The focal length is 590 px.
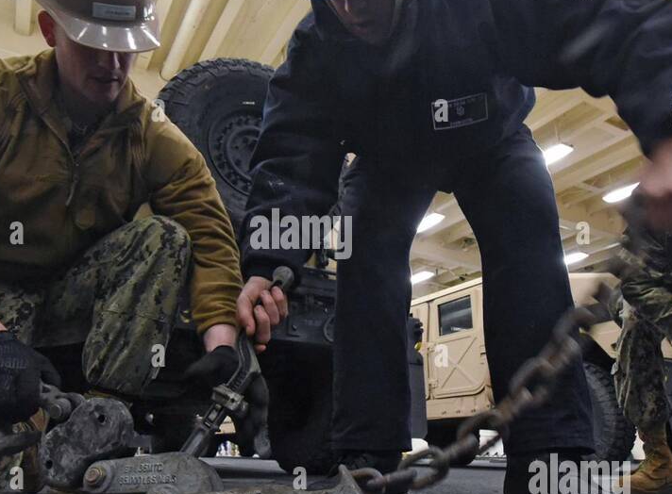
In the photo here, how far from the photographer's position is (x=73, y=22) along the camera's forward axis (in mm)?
1410

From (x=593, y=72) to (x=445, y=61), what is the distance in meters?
0.30

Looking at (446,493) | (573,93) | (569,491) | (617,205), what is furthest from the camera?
(573,93)

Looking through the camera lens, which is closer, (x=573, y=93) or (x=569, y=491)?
(x=569, y=491)

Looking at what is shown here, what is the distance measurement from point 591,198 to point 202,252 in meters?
9.03

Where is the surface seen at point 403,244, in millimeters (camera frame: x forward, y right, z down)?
(1550, 173, -2)

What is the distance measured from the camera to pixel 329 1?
1.37 m

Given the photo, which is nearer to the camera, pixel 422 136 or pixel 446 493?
pixel 422 136

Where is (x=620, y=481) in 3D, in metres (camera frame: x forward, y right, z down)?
(2.28, 1.09, 0.91)

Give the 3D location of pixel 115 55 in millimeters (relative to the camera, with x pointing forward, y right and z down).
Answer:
(1404, -532, -459)

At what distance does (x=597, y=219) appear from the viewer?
9833 millimetres

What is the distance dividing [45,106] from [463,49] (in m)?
0.99

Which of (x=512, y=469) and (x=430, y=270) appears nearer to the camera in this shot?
(x=512, y=469)

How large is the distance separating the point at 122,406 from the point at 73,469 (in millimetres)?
141

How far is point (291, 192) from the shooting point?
1459 mm

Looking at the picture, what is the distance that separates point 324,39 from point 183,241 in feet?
1.98

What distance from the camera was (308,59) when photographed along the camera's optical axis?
1.51 m

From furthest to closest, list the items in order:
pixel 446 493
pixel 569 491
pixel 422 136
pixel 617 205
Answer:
1. pixel 446 493
2. pixel 422 136
3. pixel 569 491
4. pixel 617 205

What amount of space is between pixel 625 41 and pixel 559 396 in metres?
0.71

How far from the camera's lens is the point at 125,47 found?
4.59ft

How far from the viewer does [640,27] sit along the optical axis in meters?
1.10

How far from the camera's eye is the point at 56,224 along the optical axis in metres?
1.43

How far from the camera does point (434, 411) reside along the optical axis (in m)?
5.16
